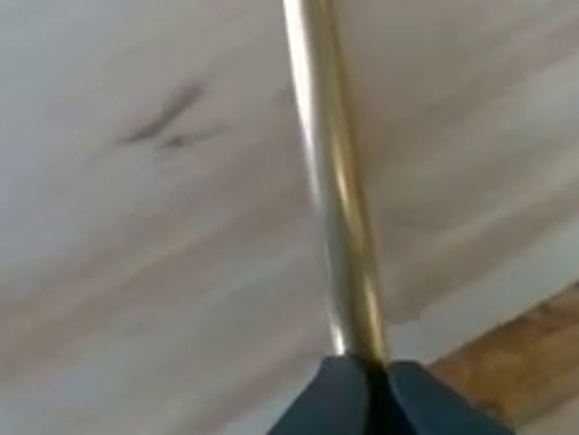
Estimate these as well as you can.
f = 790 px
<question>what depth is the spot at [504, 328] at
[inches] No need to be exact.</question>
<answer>5 in</answer>
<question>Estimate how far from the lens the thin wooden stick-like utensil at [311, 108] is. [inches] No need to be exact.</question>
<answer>4 in</answer>
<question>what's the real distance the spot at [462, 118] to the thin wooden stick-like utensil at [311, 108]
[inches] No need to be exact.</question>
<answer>1 in</answer>
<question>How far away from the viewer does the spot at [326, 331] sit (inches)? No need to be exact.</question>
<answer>4 in</answer>
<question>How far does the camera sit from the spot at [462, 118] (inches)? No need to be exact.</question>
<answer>5 in</answer>
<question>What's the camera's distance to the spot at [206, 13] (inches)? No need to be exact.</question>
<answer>4 in</answer>
